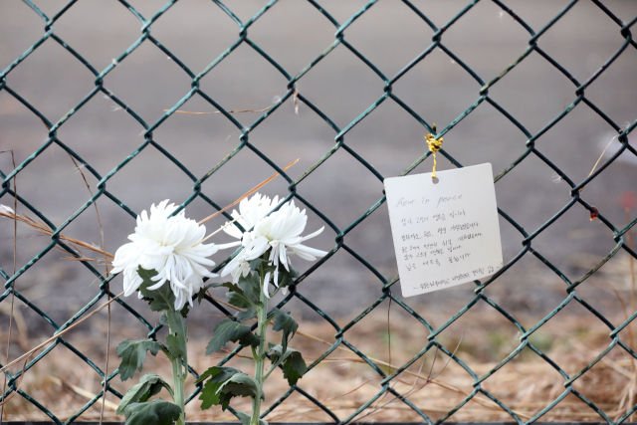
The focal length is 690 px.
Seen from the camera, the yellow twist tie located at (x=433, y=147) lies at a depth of 75.6 cm.
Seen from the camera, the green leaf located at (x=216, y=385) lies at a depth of 67.8 cm.
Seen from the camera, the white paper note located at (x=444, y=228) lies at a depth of 78.9 cm.
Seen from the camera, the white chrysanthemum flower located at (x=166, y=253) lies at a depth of 64.9 cm.
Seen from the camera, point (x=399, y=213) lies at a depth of 77.1 cm.
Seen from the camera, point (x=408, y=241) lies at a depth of 78.0 cm.
